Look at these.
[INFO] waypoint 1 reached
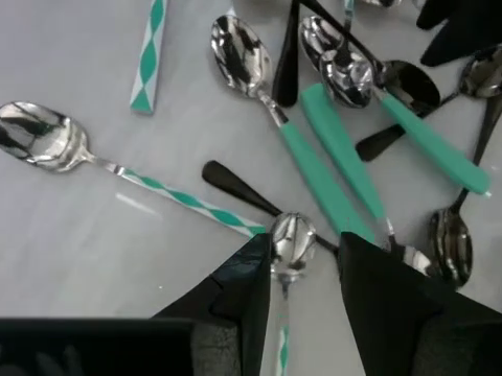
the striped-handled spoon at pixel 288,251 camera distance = 228 millimeters
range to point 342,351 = 243 millimeters
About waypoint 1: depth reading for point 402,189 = 265 millimeters
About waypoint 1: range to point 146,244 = 227 millimeters
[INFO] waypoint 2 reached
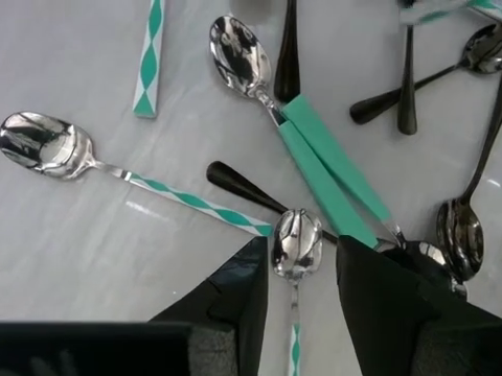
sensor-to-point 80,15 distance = 235 millimeters
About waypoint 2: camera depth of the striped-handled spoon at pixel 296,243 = 227 millimeters
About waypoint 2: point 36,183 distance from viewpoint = 222 millimeters
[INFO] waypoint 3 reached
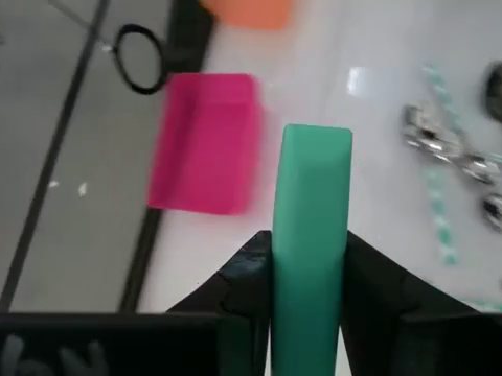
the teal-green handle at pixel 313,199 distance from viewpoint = 82 millimeters
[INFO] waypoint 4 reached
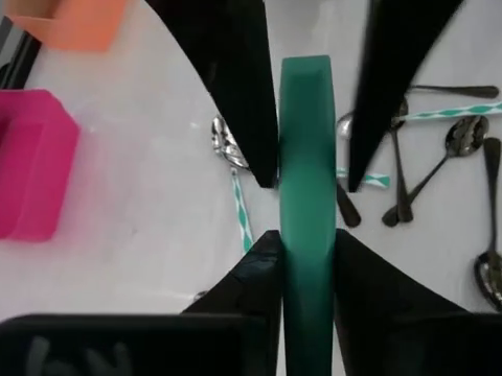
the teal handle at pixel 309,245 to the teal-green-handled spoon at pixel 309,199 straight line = 13 millimeters
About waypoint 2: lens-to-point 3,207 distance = 218 millimeters
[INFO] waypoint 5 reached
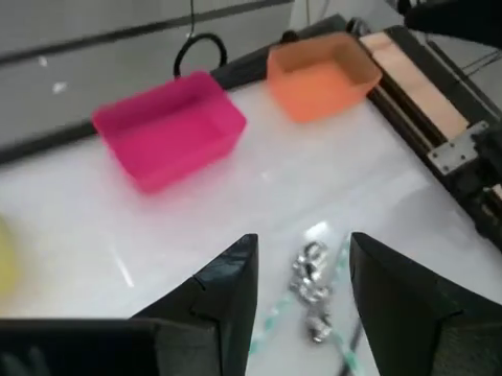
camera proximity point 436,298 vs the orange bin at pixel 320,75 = point 436,298
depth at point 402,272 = 73 millimeters
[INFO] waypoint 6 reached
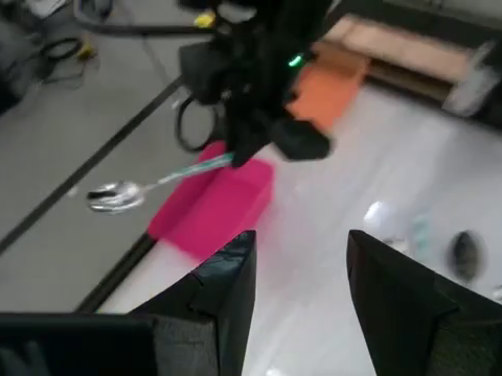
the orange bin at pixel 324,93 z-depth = 675 millimeters
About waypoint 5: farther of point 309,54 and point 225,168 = point 309,54
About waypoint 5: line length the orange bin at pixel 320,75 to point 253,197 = 309 millimeters
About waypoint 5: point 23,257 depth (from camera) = 426 millimeters
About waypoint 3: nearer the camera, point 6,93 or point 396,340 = point 396,340
